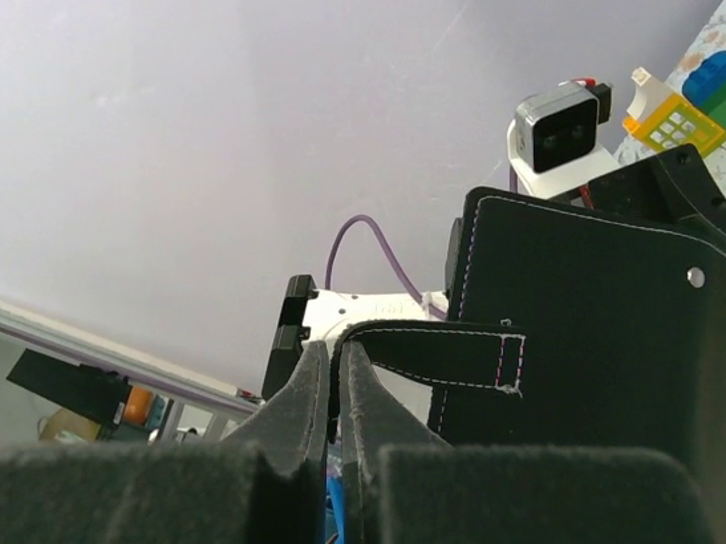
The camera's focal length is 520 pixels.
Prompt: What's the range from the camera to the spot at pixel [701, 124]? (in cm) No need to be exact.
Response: 65 centimeters

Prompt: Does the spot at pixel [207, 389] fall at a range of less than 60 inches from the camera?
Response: yes

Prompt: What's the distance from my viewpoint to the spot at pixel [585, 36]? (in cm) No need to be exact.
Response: 80 centimeters

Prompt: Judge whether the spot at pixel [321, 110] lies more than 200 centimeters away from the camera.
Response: no

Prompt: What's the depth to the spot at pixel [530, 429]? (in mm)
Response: 167 millimeters

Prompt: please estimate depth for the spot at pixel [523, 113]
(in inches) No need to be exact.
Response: 13 inches

